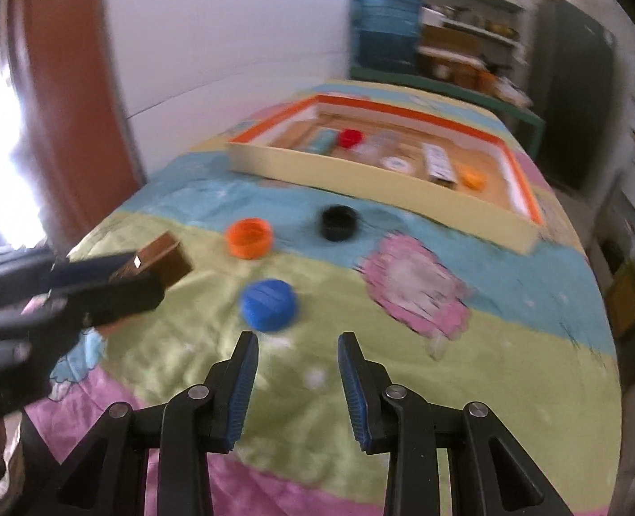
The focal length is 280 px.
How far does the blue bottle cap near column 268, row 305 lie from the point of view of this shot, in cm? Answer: 14.2
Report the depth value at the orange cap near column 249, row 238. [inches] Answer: 7.6
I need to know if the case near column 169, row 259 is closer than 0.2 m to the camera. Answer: Yep.
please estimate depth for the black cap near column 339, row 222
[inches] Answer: 7.7
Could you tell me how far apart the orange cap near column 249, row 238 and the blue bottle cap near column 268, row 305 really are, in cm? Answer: 6.8
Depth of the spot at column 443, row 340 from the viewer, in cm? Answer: 14.0
